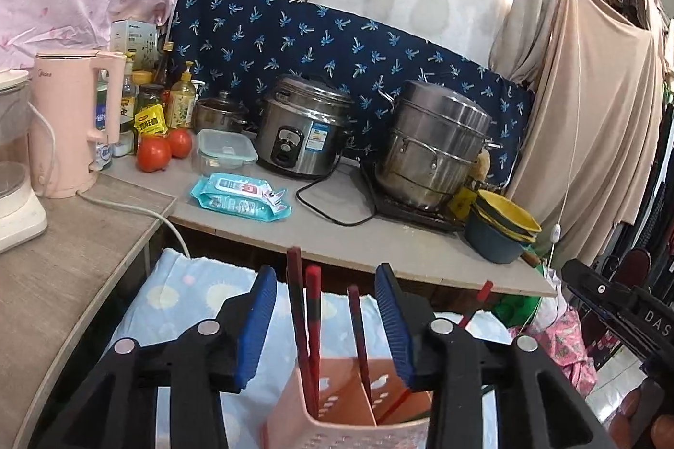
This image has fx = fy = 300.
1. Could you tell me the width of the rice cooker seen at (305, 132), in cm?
24.2 centimeters.
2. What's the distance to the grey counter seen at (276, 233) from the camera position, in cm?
54.9 centimeters.
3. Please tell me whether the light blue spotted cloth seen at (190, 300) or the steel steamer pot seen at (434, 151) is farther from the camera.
The steel steamer pot.
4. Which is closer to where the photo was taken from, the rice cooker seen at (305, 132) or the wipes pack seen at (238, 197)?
The wipes pack.
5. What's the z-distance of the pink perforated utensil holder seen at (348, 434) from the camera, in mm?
150 millimeters.
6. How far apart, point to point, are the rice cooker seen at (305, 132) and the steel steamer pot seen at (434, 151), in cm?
32.9 centimeters.
